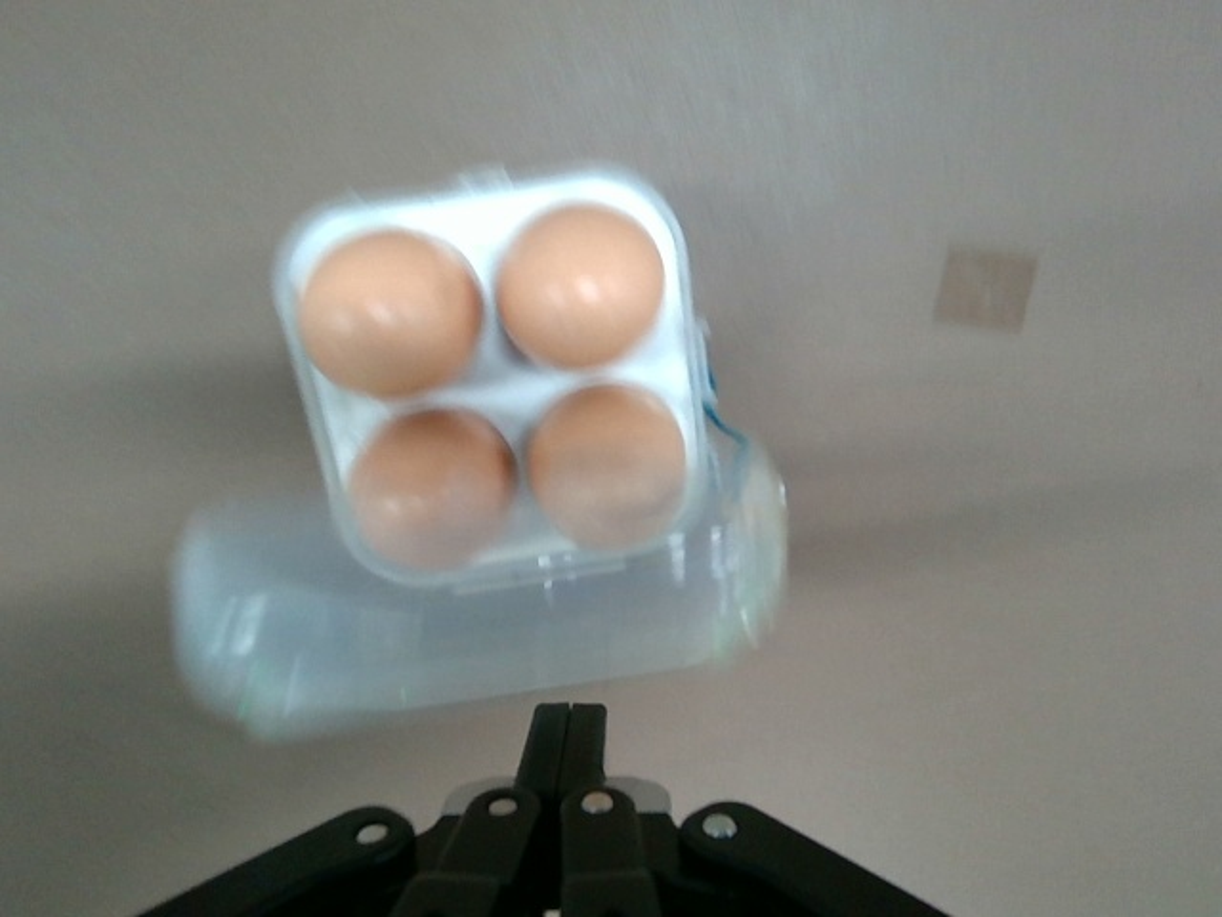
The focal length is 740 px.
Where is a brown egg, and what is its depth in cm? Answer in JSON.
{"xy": [392, 310], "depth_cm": 17.5}
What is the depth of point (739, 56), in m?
0.205
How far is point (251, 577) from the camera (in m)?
0.200
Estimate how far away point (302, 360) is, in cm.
19.1
